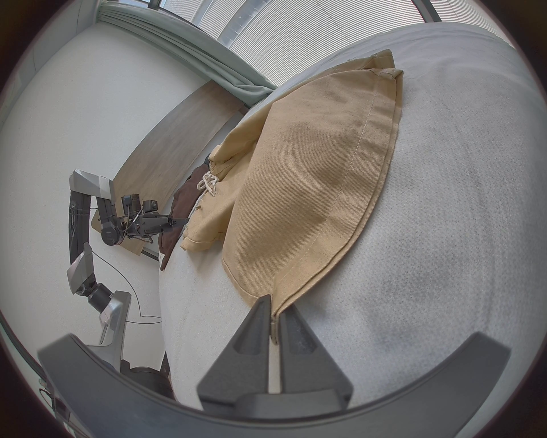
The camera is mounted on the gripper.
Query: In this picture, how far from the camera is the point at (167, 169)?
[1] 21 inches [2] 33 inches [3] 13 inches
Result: 2
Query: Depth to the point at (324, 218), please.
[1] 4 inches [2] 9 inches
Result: 1
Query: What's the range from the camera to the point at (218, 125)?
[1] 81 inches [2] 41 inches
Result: 2
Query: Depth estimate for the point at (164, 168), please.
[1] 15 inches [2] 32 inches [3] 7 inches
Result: 2
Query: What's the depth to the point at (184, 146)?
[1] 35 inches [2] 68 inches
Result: 1
